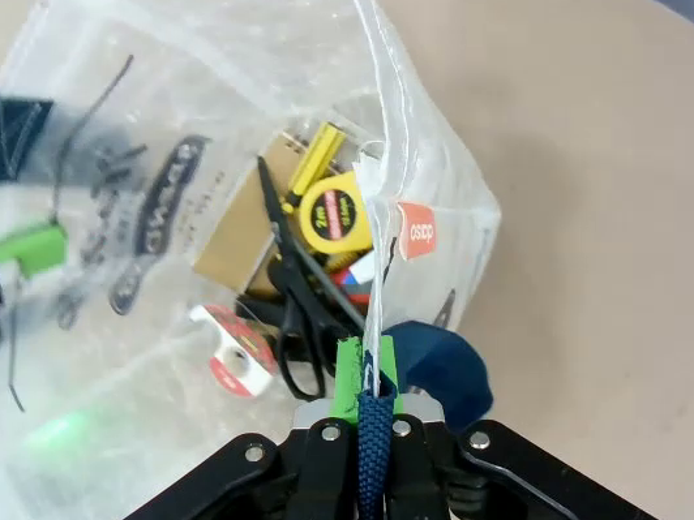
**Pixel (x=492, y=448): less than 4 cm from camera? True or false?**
false

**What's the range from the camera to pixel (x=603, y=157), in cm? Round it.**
Roughly 34 cm from the viewpoint.

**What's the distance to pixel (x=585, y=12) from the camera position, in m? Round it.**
Approximately 0.33 m.

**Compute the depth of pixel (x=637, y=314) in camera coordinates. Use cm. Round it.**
35 cm, roughly.

